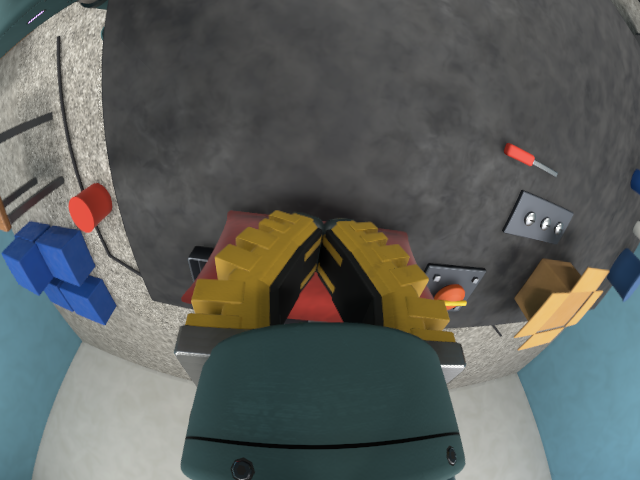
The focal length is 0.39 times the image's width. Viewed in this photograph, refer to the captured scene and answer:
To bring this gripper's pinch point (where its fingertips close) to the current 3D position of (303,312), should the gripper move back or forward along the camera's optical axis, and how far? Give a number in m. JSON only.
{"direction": "forward", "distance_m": 0.107}

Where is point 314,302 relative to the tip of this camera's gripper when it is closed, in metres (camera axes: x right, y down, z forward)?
(-0.005, 0.053, 0.113)

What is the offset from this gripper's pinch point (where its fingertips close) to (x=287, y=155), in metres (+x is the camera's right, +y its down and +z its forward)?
(-0.042, -0.117, 0.190)

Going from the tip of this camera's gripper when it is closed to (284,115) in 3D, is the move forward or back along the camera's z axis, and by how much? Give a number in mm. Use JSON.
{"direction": "forward", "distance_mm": 159}

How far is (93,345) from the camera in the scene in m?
2.65

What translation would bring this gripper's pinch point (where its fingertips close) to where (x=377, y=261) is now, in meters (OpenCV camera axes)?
(0.022, 0.001, -0.026)

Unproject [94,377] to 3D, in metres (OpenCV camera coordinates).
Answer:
(-3.567, 2.175, 2.284)

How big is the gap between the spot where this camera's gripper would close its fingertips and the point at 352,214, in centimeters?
25.2

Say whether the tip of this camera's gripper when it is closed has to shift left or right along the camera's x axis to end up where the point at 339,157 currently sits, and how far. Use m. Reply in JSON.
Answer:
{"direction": "right", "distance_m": 0.026}

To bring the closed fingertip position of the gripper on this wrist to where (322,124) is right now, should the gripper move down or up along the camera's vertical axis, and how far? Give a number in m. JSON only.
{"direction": "up", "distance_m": 0.151}

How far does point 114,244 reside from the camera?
1434 millimetres

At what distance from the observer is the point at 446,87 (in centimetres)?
24.9

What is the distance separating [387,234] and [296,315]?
0.634 ft

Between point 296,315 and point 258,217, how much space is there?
6.63 inches

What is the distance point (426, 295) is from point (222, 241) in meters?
0.25

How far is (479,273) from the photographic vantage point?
42.5 centimetres

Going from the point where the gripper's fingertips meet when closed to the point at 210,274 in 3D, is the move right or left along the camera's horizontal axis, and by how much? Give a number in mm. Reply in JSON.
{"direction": "left", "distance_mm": 113}

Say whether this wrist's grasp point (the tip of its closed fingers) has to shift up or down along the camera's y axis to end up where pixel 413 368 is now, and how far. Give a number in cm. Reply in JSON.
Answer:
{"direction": "down", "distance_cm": 1.8}

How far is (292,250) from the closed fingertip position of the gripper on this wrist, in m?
0.03

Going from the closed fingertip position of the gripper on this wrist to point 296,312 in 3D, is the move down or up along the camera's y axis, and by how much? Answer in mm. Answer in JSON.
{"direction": "down", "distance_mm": 61}
